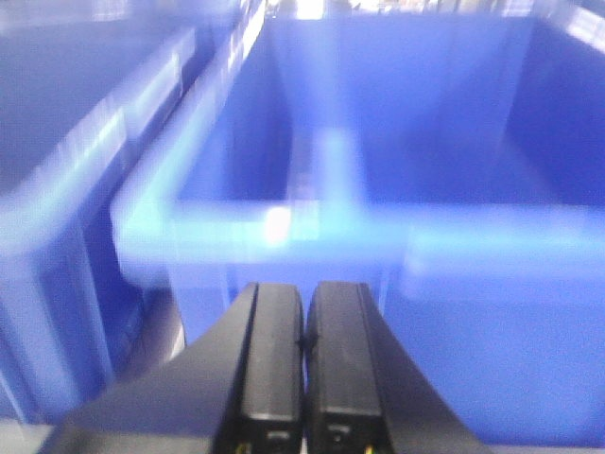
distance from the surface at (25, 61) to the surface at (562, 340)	54.8 cm
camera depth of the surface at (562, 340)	20.2 cm
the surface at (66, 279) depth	22.4 cm
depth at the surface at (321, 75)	59.1 cm
